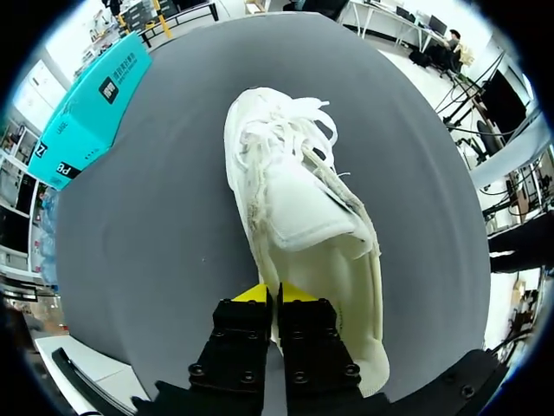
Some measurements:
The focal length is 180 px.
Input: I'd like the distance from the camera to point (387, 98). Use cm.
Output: I'd estimate 23.8 centimetres.
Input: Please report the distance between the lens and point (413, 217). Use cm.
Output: The depth is 18.4 centimetres.
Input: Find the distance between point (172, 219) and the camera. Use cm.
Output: I'd estimate 19.4 centimetres.
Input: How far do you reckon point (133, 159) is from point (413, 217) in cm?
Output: Just about 41.8 centimetres.
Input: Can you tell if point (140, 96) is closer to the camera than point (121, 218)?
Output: No.
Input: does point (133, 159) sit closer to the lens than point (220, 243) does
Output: No.
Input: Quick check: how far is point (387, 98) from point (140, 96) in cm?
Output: ~52.4 centimetres
